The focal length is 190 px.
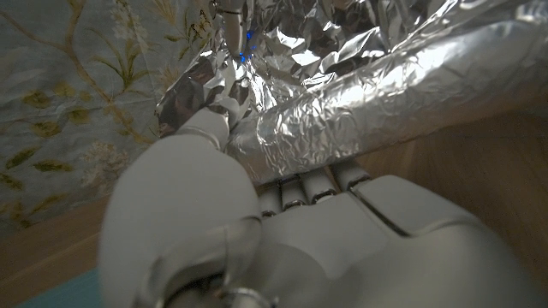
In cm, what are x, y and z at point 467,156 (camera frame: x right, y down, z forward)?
(32.8, -0.4, 31.5)

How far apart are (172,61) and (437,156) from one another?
0.63 m

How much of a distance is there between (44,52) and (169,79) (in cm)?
21.8

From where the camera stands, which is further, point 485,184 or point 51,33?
point 51,33

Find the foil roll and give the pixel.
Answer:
(377, 106)

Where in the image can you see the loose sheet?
[291, 43]

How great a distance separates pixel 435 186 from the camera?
0.834ft

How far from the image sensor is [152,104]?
1.544ft

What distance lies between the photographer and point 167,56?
498mm

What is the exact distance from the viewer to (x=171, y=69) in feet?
1.67

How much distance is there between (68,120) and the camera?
0.35 meters

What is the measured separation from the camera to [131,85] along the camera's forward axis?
1.407 ft

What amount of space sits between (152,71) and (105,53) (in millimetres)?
93

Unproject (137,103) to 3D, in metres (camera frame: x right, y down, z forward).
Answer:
(-0.309, -0.117, 0.442)

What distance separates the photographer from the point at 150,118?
467 millimetres

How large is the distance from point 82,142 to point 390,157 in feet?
1.95

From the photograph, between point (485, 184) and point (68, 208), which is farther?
point (68, 208)

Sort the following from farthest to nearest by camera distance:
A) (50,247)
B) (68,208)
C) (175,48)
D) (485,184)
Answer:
(175,48) > (68,208) > (50,247) > (485,184)

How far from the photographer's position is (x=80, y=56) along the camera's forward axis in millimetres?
356
